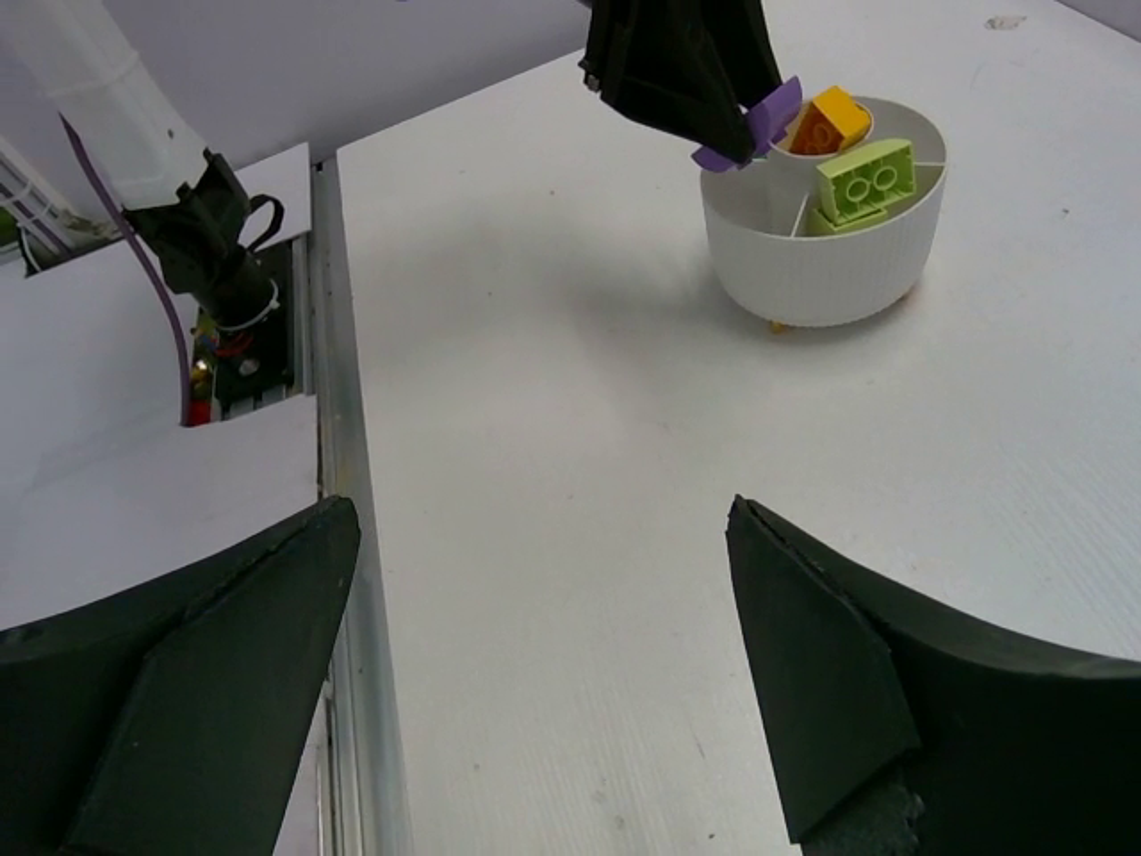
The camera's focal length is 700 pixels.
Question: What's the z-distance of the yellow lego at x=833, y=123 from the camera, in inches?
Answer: 15.5 inches.

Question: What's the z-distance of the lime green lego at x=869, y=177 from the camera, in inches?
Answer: 15.4 inches.

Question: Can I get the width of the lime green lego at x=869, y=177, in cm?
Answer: 3.8 centimetres.

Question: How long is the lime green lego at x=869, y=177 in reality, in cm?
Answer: 5.4 centimetres.

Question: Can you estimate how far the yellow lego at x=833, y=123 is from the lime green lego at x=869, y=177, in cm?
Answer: 3.7 centimetres.

